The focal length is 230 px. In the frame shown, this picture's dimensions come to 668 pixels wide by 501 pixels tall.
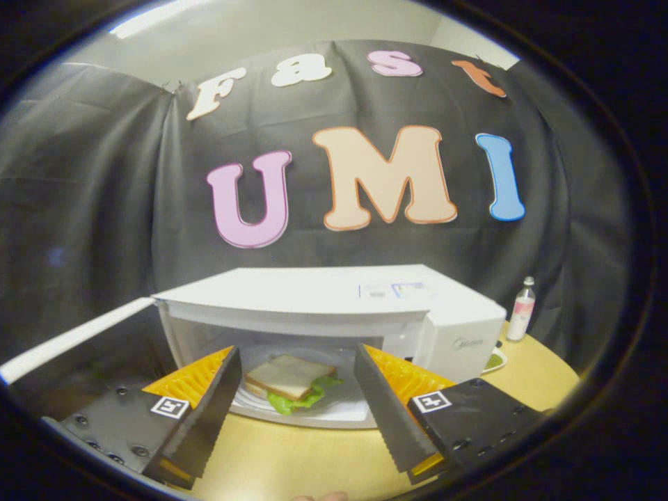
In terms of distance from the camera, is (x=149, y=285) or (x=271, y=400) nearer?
(x=271, y=400)

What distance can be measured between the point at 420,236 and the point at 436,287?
30.7 centimetres

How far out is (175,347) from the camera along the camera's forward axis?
23.0 cm

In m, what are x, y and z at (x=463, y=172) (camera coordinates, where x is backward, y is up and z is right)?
(-0.551, 0.260, 0.399)

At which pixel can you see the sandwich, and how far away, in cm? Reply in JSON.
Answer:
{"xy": [288, 379], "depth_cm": 29.2}

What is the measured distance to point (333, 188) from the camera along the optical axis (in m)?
0.59

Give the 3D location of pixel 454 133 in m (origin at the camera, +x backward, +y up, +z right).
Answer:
(-0.541, 0.412, 0.401)

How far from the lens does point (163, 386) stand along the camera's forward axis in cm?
6.5

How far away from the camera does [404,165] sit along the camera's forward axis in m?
0.57

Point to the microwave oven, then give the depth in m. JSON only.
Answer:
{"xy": [335, 299], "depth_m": 0.264}

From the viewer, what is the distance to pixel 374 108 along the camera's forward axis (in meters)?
0.57

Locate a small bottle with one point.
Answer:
(520, 309)

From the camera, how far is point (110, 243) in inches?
18.96

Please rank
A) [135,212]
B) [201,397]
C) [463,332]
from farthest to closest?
[135,212]
[463,332]
[201,397]

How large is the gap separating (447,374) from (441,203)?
1.681 ft

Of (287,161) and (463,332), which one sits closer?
(463,332)

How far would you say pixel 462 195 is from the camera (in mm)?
557

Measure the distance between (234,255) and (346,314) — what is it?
0.53m

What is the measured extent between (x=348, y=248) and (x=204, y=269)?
0.47 m

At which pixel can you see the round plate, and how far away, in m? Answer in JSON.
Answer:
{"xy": [328, 403], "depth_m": 0.272}

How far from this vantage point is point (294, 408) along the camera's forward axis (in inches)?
10.06
